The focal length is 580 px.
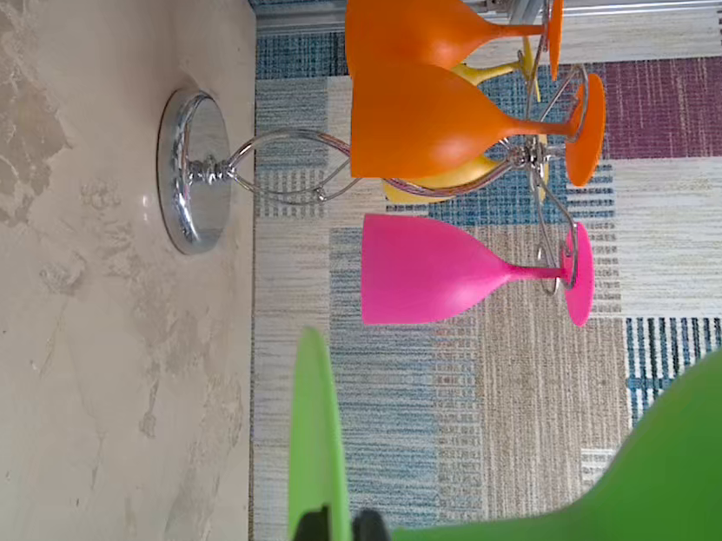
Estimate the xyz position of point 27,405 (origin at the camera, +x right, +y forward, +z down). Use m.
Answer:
(-0.184, 0.324, 0.068)

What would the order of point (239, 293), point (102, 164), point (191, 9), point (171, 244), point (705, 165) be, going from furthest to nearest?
point (705, 165)
point (239, 293)
point (191, 9)
point (171, 244)
point (102, 164)

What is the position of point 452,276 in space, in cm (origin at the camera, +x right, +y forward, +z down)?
(6.7, 44.6, 0.2)

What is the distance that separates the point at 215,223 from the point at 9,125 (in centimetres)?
27.9

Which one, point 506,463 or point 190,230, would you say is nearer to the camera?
point 190,230

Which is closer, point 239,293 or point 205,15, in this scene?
point 205,15

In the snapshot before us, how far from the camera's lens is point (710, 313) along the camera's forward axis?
79.6 centimetres

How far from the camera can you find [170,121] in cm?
49.2

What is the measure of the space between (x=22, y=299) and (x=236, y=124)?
43.9 centimetres

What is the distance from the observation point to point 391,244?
1.460 ft

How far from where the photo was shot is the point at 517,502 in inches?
32.30

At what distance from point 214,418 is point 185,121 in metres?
0.308

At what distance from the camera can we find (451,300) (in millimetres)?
453

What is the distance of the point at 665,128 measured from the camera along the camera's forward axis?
812 mm

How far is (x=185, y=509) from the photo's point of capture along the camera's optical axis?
22.19 inches

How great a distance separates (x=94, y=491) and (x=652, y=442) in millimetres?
379

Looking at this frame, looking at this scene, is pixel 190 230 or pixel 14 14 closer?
pixel 14 14

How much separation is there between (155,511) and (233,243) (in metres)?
0.298

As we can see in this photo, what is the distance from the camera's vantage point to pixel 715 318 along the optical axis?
2.607ft

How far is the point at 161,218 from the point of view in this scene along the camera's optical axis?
496mm

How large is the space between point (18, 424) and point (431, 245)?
0.285 metres

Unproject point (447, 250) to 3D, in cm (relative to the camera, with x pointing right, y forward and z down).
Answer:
(6.3, 44.6, -1.6)

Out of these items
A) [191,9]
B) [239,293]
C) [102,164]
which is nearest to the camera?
[102,164]
